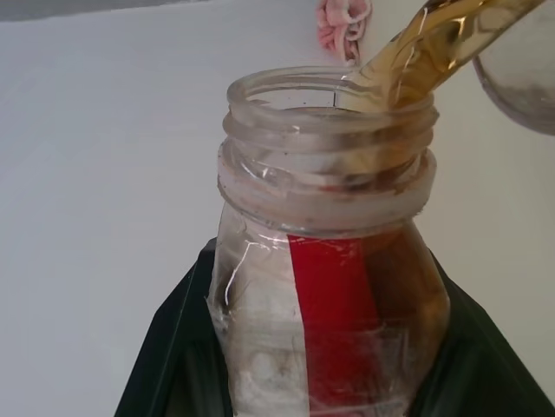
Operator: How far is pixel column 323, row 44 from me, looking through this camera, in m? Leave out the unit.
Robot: 0.637
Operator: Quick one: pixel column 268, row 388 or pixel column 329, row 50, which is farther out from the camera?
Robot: pixel column 329, row 50
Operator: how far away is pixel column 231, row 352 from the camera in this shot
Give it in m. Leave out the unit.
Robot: 0.065
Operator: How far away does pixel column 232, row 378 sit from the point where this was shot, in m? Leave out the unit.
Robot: 0.065
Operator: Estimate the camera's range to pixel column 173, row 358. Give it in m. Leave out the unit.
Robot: 0.059
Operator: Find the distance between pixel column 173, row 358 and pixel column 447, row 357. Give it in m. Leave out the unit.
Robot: 0.051
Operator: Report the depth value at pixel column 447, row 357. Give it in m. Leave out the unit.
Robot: 0.064
